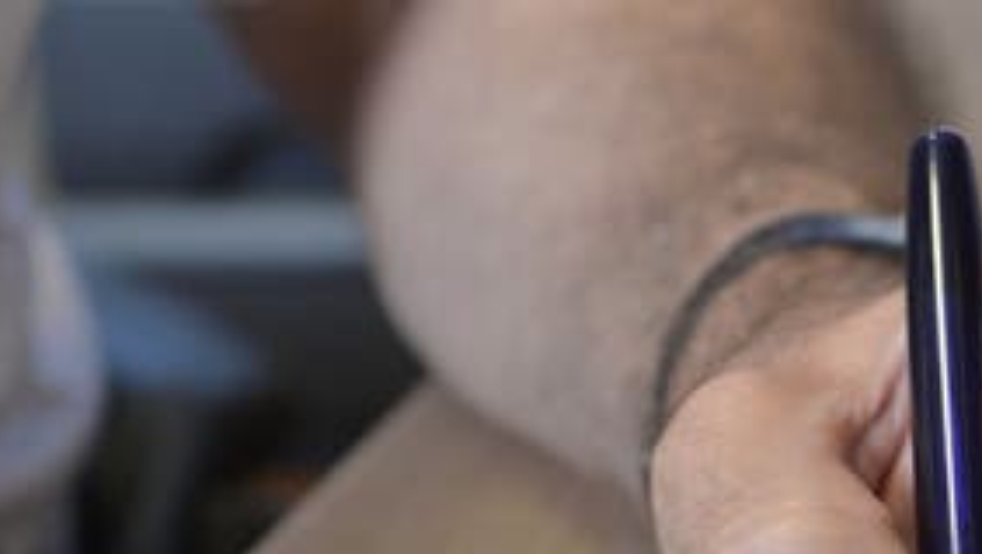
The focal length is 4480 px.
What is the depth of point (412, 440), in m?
0.829
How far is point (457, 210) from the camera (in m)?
0.881
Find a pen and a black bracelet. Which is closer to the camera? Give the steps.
Pen: pixel (962, 520), depth ≈ 60.9 cm
Black bracelet: pixel (733, 270), depth ≈ 75.8 cm
Depths: 60.9 < 75.8
Answer: pen
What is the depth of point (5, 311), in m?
0.967
